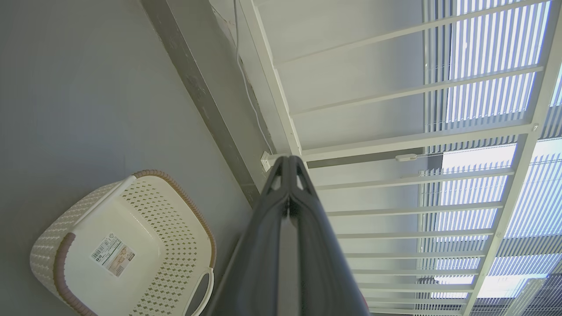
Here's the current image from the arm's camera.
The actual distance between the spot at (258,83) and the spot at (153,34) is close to 50.1 centimeters.
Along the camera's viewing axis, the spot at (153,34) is 58.4 centimeters out.
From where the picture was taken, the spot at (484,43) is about 66.0 centimeters away.
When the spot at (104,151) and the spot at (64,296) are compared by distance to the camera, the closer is the spot at (64,296).
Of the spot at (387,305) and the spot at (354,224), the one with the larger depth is the spot at (387,305).
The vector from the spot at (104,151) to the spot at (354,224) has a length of 114.8 centimeters.
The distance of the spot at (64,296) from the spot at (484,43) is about 113.5 centimeters.
